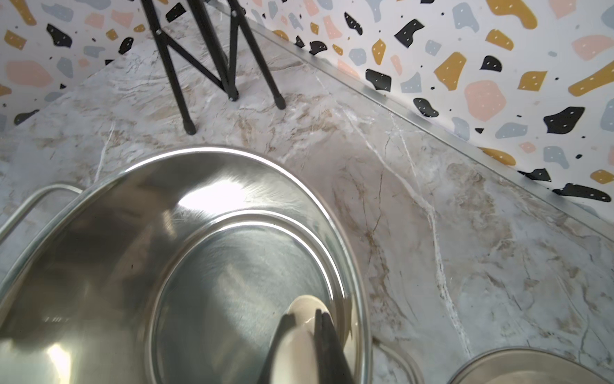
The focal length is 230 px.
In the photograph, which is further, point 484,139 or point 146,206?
point 484,139

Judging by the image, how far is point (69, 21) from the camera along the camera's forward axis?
0.475 metres

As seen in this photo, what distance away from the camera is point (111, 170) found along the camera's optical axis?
1.320 feet

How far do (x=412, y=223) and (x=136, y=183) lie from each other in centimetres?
33.6

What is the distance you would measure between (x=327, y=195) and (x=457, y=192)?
19.6 cm

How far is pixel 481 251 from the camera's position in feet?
1.045

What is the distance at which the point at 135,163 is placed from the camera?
204 millimetres

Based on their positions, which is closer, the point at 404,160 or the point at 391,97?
the point at 404,160

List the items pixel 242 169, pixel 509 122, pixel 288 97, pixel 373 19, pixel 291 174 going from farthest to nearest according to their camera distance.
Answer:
pixel 288 97, pixel 373 19, pixel 509 122, pixel 242 169, pixel 291 174

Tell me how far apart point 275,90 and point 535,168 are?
427mm

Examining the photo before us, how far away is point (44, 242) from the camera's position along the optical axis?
0.602 ft

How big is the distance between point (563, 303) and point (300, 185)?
36.5cm

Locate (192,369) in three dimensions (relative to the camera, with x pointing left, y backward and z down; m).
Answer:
(0.138, -0.282, 0.198)

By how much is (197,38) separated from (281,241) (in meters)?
0.484

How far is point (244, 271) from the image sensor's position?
324 millimetres

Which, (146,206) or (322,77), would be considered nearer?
(146,206)

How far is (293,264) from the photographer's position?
323 mm

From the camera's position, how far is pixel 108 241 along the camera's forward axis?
0.745 ft

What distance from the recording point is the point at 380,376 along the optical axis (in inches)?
10.65

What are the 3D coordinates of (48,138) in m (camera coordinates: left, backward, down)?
(0.484, -0.438, -0.094)

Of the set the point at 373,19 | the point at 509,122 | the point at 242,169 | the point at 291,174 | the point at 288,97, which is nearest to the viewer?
the point at 291,174

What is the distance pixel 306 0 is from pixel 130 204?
17.20 inches

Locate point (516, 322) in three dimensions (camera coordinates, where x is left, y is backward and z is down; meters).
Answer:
(-0.255, -0.285, 0.147)
